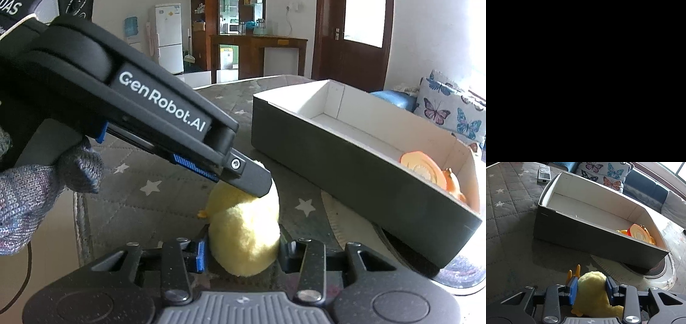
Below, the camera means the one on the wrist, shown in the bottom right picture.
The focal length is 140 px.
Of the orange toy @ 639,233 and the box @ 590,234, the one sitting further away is the orange toy.
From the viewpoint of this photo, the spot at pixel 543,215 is 0.207 meters away.
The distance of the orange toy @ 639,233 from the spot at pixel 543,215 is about 0.197 meters.
